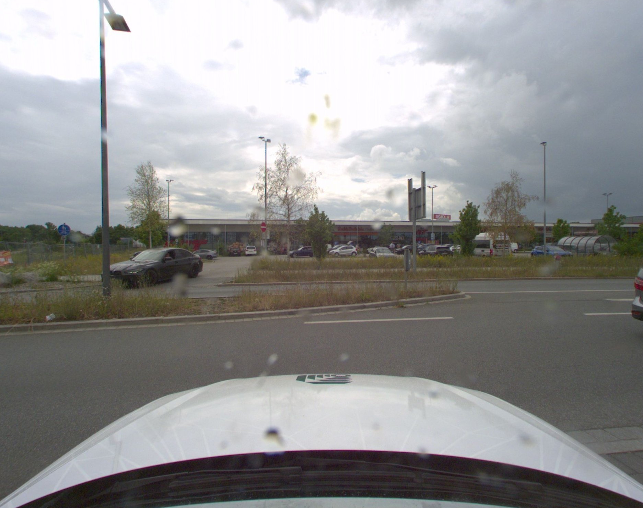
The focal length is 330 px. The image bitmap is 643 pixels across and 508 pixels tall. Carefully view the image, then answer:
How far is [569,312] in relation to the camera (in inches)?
289

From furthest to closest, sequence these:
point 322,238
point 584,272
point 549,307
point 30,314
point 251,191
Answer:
point 322,238 > point 251,191 > point 584,272 > point 549,307 > point 30,314

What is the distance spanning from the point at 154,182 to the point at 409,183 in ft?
50.8

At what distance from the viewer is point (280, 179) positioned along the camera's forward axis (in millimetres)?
20889

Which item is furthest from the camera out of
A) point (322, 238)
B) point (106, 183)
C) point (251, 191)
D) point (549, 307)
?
point (322, 238)

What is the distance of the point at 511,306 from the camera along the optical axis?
7.94m

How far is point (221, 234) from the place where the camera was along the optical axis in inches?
2529

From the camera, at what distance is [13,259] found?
2016cm

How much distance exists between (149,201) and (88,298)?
49.2 ft

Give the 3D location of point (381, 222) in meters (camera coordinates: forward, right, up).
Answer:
(67.75, 12.20, 6.41)

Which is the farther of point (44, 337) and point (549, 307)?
point (549, 307)

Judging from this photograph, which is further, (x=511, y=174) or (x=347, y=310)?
(x=511, y=174)

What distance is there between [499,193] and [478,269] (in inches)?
323

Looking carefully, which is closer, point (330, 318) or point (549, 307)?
point (330, 318)

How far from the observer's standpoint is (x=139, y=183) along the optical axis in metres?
20.6

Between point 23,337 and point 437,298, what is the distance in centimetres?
868

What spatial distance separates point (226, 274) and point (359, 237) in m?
62.6

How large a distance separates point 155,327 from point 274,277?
823cm

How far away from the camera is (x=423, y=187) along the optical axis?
15022 mm

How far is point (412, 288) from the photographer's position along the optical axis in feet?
29.3

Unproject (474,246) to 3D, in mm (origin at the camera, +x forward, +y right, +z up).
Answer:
(28538, 13000, 624)

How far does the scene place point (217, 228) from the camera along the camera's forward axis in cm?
6401

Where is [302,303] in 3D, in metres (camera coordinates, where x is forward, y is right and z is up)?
(7.64, -0.45, -1.12)
